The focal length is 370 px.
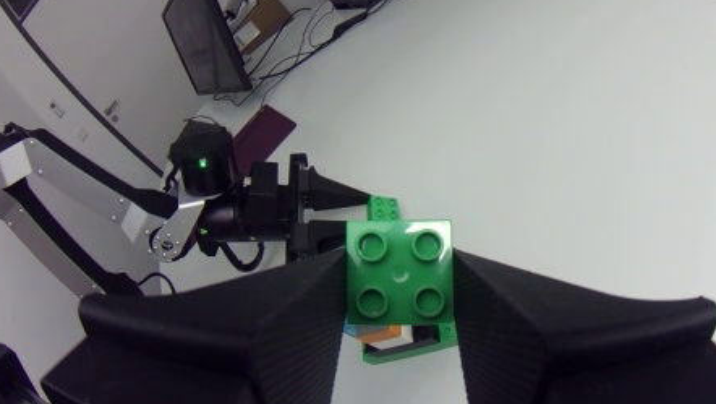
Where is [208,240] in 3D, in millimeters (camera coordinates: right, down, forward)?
(-172, 47, 398)

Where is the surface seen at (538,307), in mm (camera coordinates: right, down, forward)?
(28, 17, 52)

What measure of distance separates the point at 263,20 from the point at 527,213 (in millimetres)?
2214

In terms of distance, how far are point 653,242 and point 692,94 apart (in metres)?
0.183

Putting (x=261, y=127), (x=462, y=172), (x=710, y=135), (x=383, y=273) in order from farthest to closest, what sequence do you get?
(x=261, y=127) > (x=462, y=172) > (x=710, y=135) > (x=383, y=273)

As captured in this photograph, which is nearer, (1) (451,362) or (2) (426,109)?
(1) (451,362)

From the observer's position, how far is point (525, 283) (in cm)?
6.6

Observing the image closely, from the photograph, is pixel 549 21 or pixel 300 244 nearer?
pixel 300 244

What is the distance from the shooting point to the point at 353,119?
614 mm

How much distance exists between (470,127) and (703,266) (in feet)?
1.036

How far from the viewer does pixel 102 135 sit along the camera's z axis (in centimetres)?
226.5

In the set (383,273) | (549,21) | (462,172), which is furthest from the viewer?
(549,21)

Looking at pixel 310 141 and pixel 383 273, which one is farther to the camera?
pixel 310 141

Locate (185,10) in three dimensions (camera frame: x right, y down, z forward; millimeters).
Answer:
(-538, -546, 912)

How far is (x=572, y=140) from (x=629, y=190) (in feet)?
0.294

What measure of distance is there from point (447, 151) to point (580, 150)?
16.4cm

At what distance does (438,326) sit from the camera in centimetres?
29.8

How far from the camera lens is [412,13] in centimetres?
74.9

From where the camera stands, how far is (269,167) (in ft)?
1.175

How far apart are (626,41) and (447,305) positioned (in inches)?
18.13

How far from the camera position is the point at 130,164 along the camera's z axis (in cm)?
245.8

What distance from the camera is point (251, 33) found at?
2085 mm

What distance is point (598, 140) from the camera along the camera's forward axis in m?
0.313
